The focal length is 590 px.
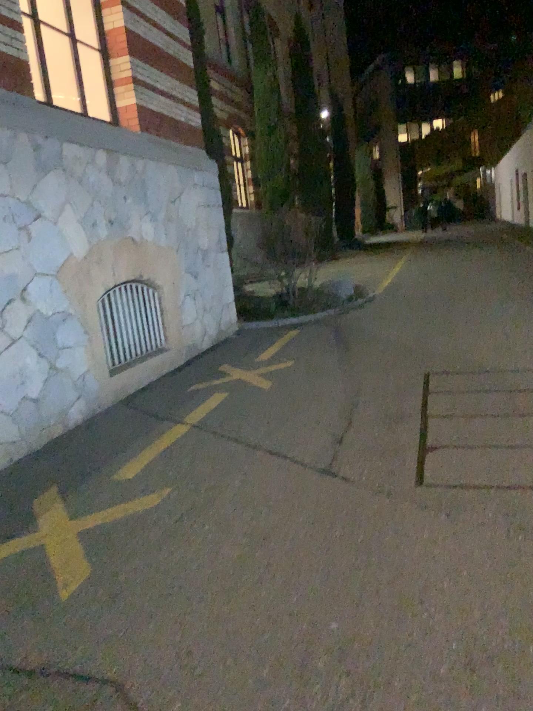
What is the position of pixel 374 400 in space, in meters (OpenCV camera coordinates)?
(0.84, 0.40, 4.54)

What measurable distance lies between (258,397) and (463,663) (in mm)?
3240

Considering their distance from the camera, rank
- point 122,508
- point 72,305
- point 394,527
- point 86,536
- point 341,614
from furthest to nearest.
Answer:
point 72,305
point 122,508
point 86,536
point 394,527
point 341,614

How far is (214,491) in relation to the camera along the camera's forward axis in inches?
128

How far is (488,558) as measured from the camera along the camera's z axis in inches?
94.1

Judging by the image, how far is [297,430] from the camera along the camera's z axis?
13.6 ft

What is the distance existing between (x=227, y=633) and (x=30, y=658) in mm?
697

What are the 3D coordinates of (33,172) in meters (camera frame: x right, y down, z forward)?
(-1.74, -1.31, 4.42)

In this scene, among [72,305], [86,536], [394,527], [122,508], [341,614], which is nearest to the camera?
[341,614]

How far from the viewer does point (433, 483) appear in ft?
10.1

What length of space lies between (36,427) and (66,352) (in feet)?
2.21

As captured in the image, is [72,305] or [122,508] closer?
[122,508]

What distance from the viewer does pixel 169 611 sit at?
2256 mm

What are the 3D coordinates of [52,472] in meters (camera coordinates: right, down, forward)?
(-1.36, 0.80, 3.79)

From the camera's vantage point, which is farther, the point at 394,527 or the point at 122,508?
the point at 122,508

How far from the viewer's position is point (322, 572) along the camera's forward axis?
2393 mm

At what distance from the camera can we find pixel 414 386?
4719mm

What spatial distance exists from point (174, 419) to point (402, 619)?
2780 mm

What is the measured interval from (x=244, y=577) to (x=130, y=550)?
2.05 ft

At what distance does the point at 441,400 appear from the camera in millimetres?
4398

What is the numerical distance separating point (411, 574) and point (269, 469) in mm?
1299

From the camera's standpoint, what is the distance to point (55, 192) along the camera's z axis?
4.66 metres
